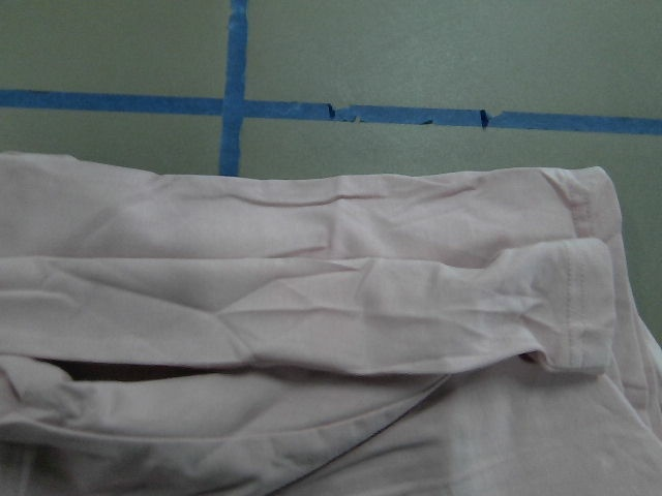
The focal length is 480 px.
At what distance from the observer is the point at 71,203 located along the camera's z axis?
0.21 metres

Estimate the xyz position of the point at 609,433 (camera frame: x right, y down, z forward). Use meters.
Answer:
(0.114, 0.077, 0.197)

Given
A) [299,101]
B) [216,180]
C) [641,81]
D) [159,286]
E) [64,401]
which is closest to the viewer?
[64,401]

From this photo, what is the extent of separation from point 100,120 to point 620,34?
28.5cm

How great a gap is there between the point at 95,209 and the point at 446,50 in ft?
0.64

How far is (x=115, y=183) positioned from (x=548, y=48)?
0.781 feet

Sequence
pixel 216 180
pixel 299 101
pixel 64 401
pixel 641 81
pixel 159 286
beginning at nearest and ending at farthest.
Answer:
pixel 64 401 < pixel 159 286 < pixel 216 180 < pixel 299 101 < pixel 641 81

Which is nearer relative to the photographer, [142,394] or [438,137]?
[142,394]

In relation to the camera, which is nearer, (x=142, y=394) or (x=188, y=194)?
(x=142, y=394)

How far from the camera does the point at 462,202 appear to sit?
227mm

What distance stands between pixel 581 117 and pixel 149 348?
9.41 inches

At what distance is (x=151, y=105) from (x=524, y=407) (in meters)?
0.22

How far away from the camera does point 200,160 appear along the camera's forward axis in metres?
0.22

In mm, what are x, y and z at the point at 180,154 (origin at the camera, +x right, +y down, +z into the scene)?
(-71, -43, 224)

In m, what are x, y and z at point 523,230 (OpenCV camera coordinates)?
(0.090, -0.007, 0.225)

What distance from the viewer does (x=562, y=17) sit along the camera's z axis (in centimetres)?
27.3

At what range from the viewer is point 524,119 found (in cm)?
24.8

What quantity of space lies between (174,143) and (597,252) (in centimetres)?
19.9

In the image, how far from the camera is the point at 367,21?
0.26 metres

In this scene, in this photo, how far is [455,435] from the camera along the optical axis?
0.19 meters

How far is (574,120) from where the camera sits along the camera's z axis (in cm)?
25.1

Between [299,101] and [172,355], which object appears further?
[299,101]

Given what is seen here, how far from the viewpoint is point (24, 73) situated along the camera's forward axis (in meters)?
0.23
